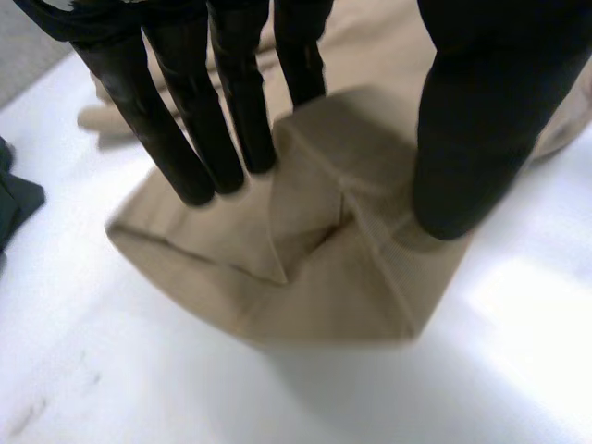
How far does pixel (x=85, y=422) lie from the point of view of this shot?
A) 455 mm
B) 996 mm
C) 208 mm
D) 95 mm
Answer: C)
Say which is nearer to the lens: pixel (x=185, y=341) or pixel (x=457, y=402).
A) pixel (x=457, y=402)
B) pixel (x=185, y=341)
Answer: A)
Determine whether pixel (x=504, y=237) is positioned farther from the camera than pixel (x=31, y=262).
A) No
B) Yes
Answer: A)
Where along the depth axis is pixel (x=541, y=204), counting from the camera?
A) 188 mm
B) 386 mm
C) 1639 mm
D) 796 mm
Answer: A)
Please compute the straight-line distance between pixel (x=541, y=204) and pixel (x=457, y=402).
A) 110 mm
B) 242 mm
C) 1170 mm
D) 532 mm
Answer: A)
